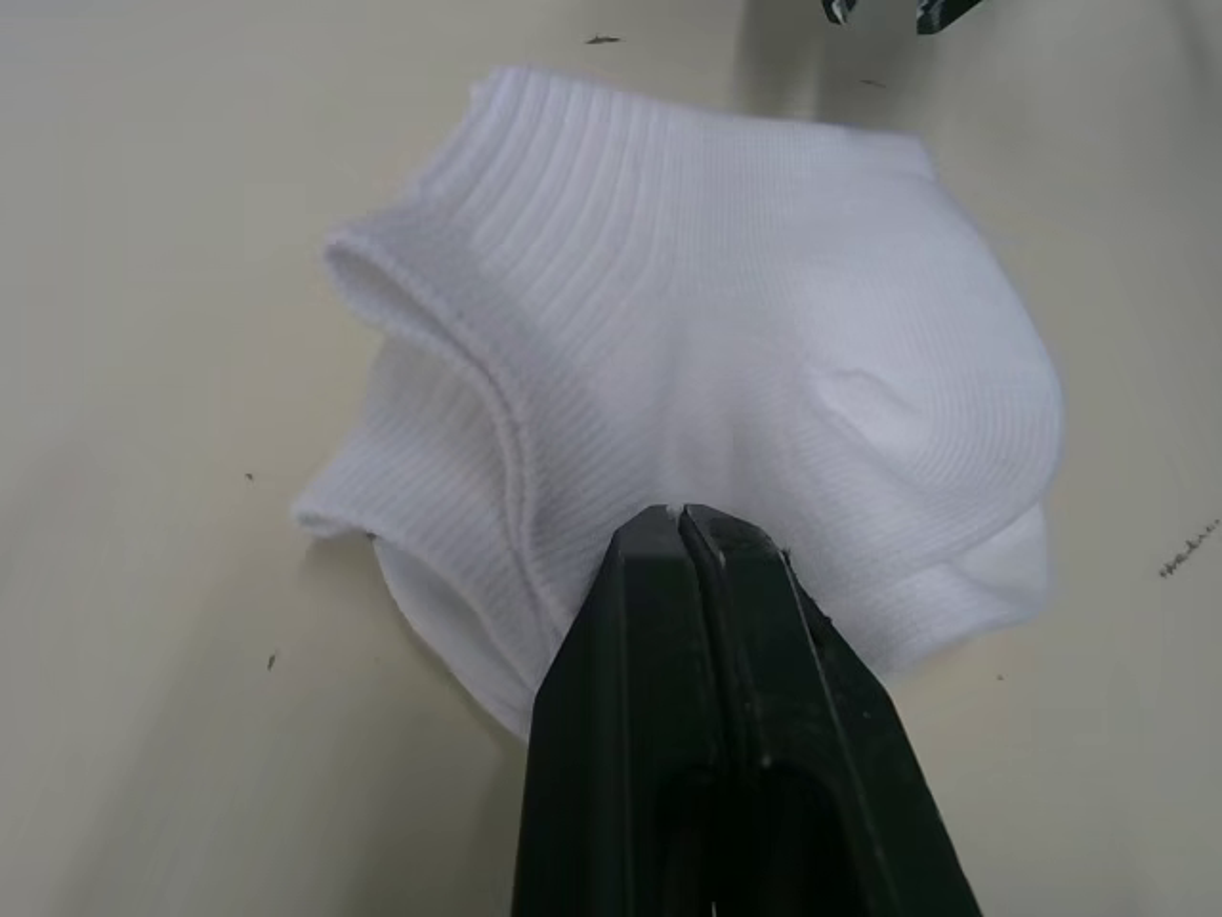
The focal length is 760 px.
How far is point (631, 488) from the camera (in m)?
0.093
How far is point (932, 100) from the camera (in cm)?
15.5
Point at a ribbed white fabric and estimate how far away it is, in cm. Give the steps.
Location: (638, 300)
Endpoints: (371, 382), (1053, 468)
Apparent size = √((1053 − 371)² + (468 − 382)²) = 687 px
Physical size ≈ 9.0 cm
Distance = focal length × physical size ÷ apparent size = 760 × 9.0 ÷ 687 = 10.0 cm
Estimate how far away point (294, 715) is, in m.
0.094
